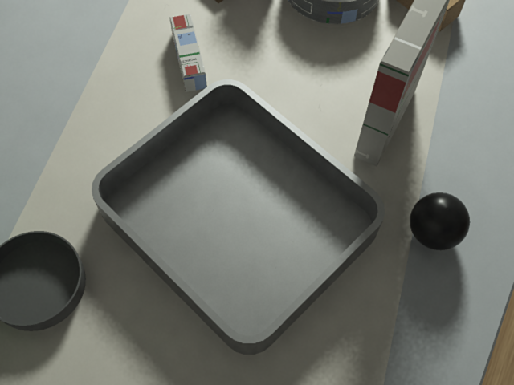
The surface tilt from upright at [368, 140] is 0 deg.
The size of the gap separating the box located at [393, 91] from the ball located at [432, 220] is 4.5 cm.
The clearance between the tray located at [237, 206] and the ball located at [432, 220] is 1.9 cm.
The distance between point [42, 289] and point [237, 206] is 14.5 cm.
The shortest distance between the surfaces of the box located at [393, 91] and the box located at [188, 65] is 12.9 cm.
